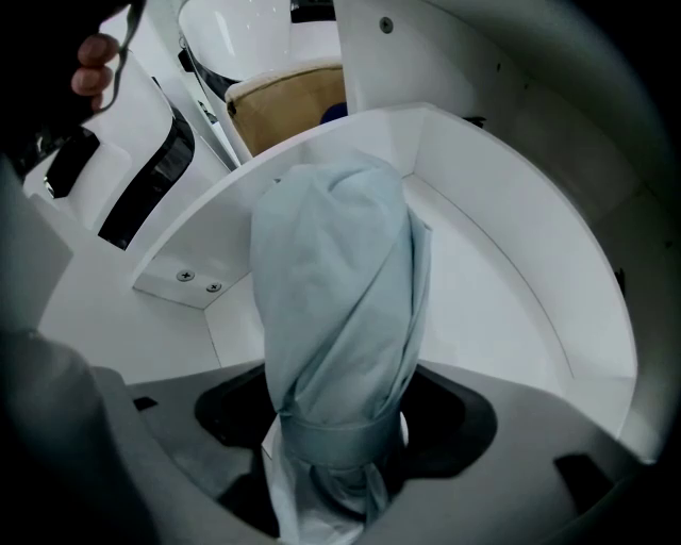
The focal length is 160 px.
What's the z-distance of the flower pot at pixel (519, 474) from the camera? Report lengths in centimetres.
not in frame
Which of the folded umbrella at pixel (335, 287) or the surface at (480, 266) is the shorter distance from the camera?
folded umbrella at pixel (335, 287)
